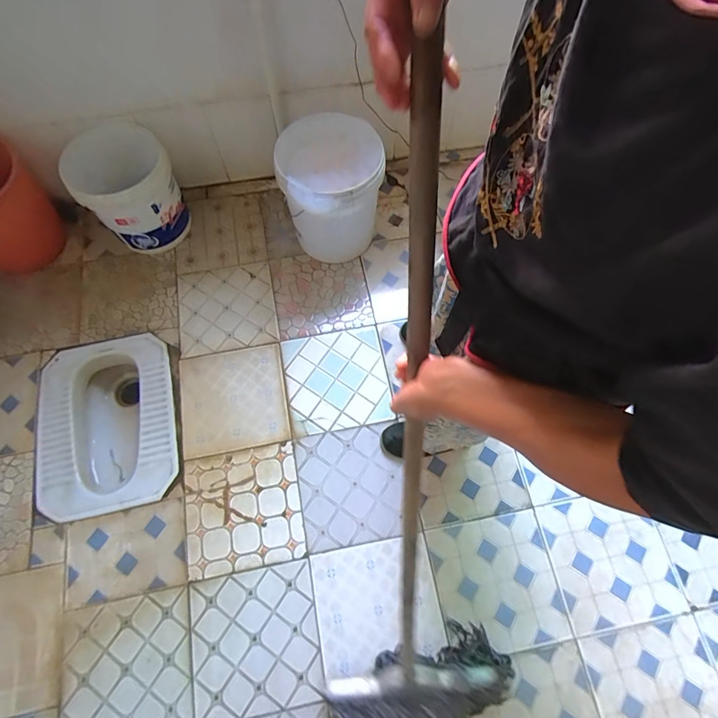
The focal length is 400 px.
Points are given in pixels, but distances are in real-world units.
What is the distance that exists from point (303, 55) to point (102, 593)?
1.490 m

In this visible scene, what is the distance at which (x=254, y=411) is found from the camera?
114.0cm

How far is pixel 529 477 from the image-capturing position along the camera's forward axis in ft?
3.598

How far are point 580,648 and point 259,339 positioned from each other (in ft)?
3.737

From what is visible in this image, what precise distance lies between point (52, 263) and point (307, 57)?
964 mm

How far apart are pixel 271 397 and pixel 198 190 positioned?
29.16 inches

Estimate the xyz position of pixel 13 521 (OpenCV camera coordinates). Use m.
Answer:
(-0.868, 0.408, 1.015)

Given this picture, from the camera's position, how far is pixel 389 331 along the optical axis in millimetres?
1233

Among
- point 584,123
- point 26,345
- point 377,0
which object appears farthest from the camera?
point 26,345

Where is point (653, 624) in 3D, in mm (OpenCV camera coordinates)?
(712, 640, 975)

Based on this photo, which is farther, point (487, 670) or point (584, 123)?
point (487, 670)

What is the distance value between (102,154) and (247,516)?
3.588 ft

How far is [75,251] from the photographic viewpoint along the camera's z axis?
1.278 m

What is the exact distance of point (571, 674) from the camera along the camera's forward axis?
3.095 feet

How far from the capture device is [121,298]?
1.208 meters

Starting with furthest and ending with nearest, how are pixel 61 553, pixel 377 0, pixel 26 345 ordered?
1. pixel 26 345
2. pixel 61 553
3. pixel 377 0

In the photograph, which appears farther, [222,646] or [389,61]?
[222,646]

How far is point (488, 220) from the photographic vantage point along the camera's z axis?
0.322m

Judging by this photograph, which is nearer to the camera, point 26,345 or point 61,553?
point 61,553

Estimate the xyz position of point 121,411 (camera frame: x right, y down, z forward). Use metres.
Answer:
(-0.742, 0.163, 1.265)

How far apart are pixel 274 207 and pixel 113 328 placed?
635mm

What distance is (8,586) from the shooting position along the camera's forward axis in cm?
97.1

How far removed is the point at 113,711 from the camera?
0.896 m
